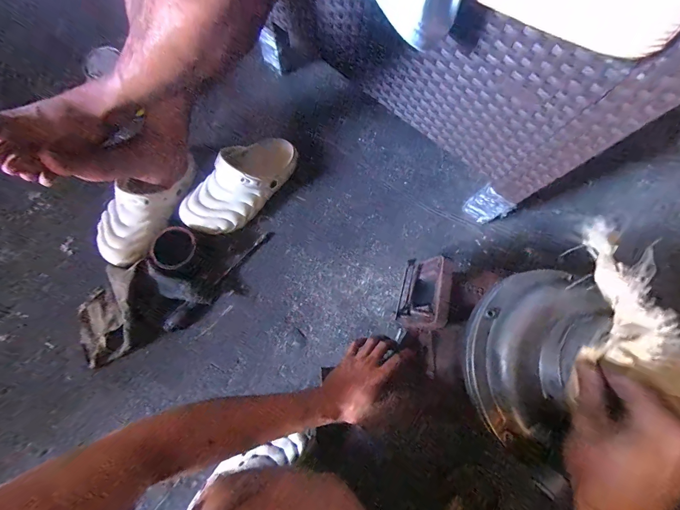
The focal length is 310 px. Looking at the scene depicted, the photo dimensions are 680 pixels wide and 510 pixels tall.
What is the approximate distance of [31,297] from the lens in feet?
2.235

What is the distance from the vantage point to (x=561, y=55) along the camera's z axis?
12.62 inches

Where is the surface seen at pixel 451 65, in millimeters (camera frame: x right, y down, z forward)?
(147, -251, 412)

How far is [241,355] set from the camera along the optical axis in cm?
59.3

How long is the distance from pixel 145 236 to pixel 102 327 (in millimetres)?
189

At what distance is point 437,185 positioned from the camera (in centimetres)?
67.9

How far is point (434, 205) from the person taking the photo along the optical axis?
0.671 m

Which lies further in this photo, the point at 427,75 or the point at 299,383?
the point at 299,383

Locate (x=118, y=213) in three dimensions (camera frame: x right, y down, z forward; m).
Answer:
(-0.396, -0.075, 0.558)

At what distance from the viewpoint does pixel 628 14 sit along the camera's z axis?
26.1 centimetres

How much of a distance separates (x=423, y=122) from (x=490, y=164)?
0.429 feet

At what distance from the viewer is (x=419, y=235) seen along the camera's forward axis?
25.78 inches

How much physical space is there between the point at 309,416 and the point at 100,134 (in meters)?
0.524

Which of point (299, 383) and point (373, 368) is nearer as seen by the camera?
point (373, 368)

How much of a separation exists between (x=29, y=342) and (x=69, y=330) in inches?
2.48

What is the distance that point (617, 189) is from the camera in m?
0.681

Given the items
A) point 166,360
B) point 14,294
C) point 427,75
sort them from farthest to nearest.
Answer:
1. point 14,294
2. point 166,360
3. point 427,75

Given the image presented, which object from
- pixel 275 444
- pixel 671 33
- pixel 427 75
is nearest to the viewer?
pixel 671 33

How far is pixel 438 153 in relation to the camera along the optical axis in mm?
687

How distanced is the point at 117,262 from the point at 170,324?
0.149 meters

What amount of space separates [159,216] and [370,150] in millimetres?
444

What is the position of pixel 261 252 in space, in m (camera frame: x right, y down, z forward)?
(-0.160, -0.004, 0.634)

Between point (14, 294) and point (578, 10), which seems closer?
point (578, 10)
